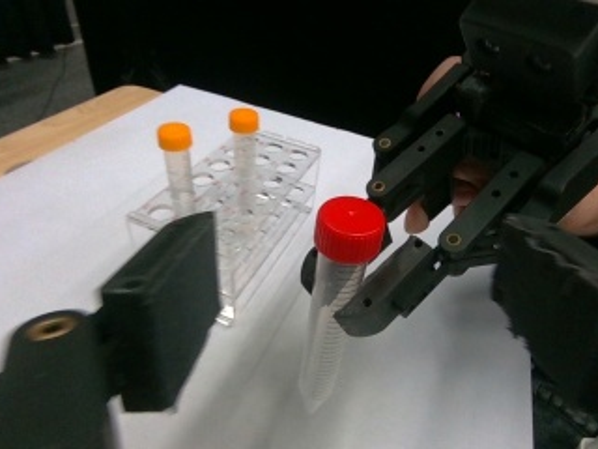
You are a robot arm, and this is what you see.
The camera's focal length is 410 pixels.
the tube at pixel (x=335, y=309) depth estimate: 13.9 centimetres
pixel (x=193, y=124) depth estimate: 52.3 centimetres
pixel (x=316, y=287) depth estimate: 14.0 centimetres
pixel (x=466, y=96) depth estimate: 16.4 centimetres
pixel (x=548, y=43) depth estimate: 12.5 centimetres
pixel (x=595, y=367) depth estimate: 6.3 centimetres
